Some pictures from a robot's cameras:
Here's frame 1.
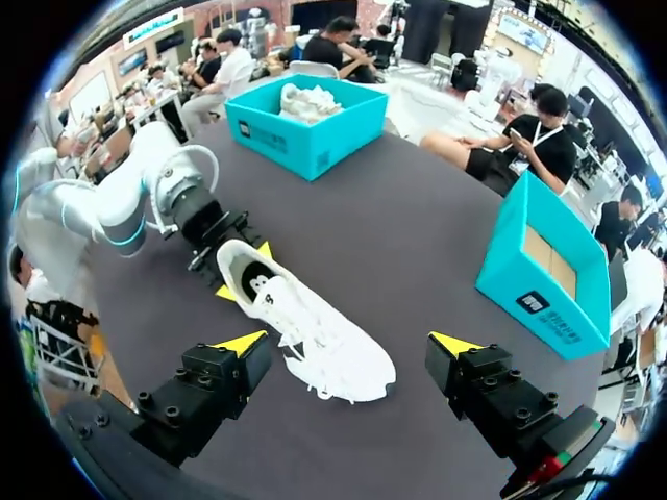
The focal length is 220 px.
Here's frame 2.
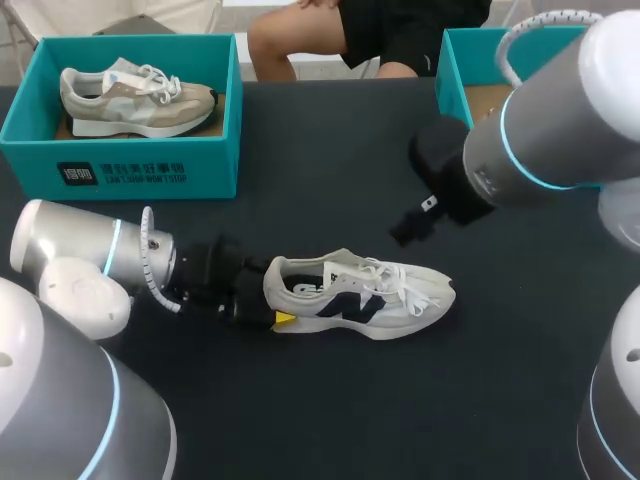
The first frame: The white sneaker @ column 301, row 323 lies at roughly 10 in from the camera.
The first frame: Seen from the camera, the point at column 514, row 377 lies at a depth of 2 in.
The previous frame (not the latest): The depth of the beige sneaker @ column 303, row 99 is 20 in.
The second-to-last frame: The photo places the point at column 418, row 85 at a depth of 121 in.
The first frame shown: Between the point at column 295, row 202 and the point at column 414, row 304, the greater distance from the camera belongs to the point at column 295, row 202.
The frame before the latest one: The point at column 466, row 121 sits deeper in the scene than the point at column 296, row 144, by 82 in.
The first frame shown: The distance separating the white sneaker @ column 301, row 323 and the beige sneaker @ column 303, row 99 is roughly 23 in.
